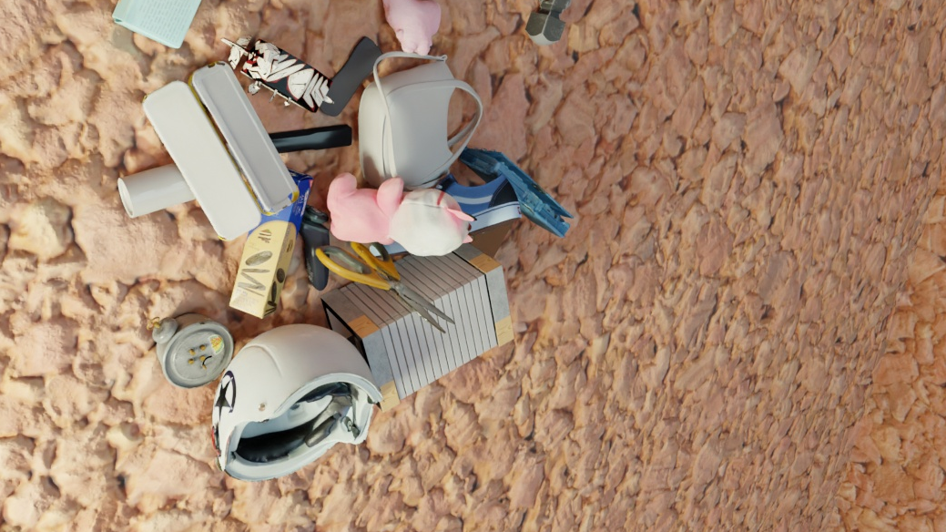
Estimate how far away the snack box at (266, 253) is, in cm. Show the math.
Opposite edges: (290, 171), (251, 315)
True span: about 20.8 cm
Span in pixels = sqrt((290 - 251)^2 + (315 - 171)^2) = 149 px
Focal length: about 840 px
Depth = focal length * true span / span in pixels = 840 * 20.8 / 149 = 117.3 cm
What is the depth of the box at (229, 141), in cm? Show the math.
Opposite edges: (176, 81), (256, 224)
True span: about 20.8 cm
Span in pixels = sqrt((256 - 176)^2 + (224 - 81)^2) = 164 px
Depth = focal length * true span / span in pixels = 840 * 20.8 / 164 = 106.5 cm
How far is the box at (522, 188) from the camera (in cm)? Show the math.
Opposite edges: (467, 147), (566, 233)
True span: about 21.8 cm
Span in pixels = sqrt((566 - 467)^2 + (233 - 147)^2) = 131 px
Depth = focal length * true span / span in pixels = 840 * 21.8 / 131 = 139.8 cm
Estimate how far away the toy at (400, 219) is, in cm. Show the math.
Opposite edges: (326, 200), (469, 229)
True span: about 20.7 cm
Span in pixels = sqrt((469 - 326)^2 + (229 - 200)^2) = 146 px
Depth = focal length * true span / span in pixels = 840 * 20.7 / 146 = 119.1 cm
